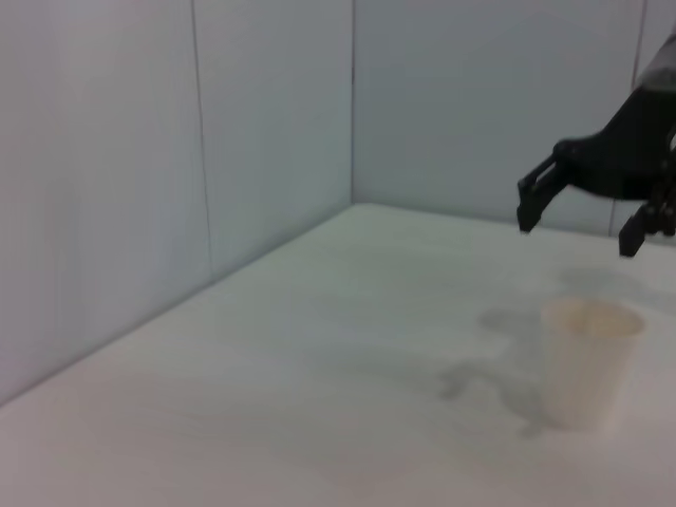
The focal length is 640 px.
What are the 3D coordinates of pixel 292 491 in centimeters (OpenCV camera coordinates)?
(-2.4, 14.9, 40.8)

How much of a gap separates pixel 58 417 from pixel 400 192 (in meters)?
0.655

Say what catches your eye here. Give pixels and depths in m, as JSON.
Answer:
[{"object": "cup", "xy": [585, 359], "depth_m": 0.455}]

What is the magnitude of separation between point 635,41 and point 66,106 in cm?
67.9

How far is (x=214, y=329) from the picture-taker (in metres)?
0.613

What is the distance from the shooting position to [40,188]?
508 mm

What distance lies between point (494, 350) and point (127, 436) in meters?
0.322

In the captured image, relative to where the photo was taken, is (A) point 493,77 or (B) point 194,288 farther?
(A) point 493,77

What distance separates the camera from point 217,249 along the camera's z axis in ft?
2.385

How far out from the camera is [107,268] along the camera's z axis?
583 millimetres

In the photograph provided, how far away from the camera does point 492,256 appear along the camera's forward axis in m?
0.820

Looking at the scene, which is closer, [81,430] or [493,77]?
[81,430]

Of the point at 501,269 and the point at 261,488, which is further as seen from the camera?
the point at 501,269

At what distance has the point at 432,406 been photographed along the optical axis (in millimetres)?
501

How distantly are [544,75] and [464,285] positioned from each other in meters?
0.340

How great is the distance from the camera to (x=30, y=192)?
1.644ft

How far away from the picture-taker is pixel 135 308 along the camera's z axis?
2.041 ft

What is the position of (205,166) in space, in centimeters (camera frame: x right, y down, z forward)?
(-13.4, -9.6, 69.0)
